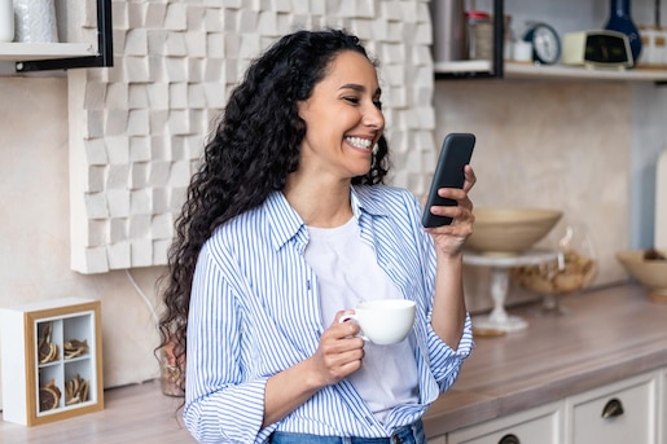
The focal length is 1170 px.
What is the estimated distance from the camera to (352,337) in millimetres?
1688

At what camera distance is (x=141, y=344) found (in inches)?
94.0

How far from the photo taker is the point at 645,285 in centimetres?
335

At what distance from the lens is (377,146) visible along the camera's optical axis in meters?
2.20

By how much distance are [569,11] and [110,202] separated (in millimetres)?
1696

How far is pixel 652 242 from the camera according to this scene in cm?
376

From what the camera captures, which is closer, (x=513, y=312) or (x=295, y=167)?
(x=295, y=167)

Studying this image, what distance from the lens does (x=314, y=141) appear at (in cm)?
187

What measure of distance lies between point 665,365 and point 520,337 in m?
0.34

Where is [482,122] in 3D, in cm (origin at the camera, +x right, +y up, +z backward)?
(40, 27, -313)

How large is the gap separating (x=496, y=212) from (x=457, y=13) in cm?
54

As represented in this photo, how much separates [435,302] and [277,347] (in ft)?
1.00

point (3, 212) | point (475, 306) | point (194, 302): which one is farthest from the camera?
point (475, 306)

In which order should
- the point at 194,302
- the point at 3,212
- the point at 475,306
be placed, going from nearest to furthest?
the point at 194,302 → the point at 3,212 → the point at 475,306

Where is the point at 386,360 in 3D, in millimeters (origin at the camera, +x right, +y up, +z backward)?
(85, -221, -1870)

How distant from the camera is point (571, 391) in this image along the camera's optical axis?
2.45 metres

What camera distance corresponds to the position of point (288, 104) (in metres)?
1.87

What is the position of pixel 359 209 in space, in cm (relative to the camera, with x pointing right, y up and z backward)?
(4, 2, -195)

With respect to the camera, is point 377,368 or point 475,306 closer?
point 377,368

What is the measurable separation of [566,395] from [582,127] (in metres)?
1.24

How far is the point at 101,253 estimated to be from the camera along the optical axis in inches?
87.1

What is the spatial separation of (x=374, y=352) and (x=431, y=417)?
0.32 m

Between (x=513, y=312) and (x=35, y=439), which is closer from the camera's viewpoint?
(x=35, y=439)
